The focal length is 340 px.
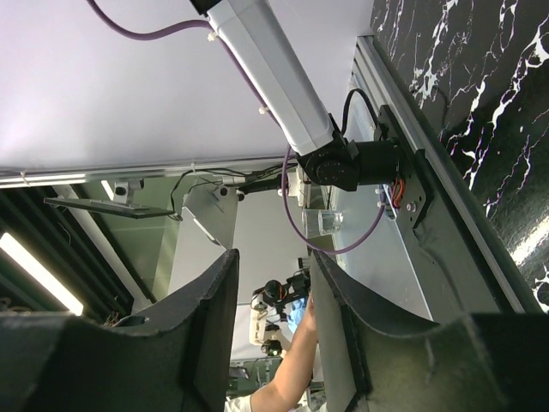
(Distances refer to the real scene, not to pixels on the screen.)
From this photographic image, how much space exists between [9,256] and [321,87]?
2691mm

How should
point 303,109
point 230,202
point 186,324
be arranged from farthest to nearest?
point 230,202
point 303,109
point 186,324

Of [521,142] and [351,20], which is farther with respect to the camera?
[351,20]

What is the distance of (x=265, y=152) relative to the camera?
866mm

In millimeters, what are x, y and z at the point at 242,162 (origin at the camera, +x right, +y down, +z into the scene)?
(-92, -121, 866)

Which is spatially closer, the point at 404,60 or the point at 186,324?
the point at 186,324

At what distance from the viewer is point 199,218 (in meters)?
0.90

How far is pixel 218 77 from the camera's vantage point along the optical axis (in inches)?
27.39

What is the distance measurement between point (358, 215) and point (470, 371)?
72.1 centimetres

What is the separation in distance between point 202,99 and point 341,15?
0.33 m

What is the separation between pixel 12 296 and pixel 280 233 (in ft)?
6.66

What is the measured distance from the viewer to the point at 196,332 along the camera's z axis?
0.230 feet

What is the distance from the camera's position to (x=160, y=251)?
3.90 metres

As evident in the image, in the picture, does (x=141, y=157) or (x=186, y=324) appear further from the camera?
(x=141, y=157)

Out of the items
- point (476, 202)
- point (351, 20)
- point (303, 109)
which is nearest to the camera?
point (476, 202)

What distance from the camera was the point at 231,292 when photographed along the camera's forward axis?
4.68 inches

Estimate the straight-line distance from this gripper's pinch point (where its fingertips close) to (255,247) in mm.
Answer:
2490

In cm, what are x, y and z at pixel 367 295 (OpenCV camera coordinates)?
(2.4, 2.3, 9.0)

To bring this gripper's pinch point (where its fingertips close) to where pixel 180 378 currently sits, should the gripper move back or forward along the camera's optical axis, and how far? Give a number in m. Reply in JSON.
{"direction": "back", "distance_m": 0.089}

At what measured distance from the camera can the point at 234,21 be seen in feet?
1.07

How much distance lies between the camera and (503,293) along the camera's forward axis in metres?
0.29

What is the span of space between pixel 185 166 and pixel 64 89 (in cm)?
29.9

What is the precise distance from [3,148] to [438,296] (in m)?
0.96

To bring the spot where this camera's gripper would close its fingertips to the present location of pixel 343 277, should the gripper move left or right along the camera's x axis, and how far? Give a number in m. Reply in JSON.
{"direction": "right", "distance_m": 0.022}

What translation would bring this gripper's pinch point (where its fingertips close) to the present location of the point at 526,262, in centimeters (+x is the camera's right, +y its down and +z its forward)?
(19.7, 2.2, 11.2)

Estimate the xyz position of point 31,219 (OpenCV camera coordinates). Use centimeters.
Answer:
(-197.4, 7.7, 265.8)

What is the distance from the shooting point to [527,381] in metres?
0.03
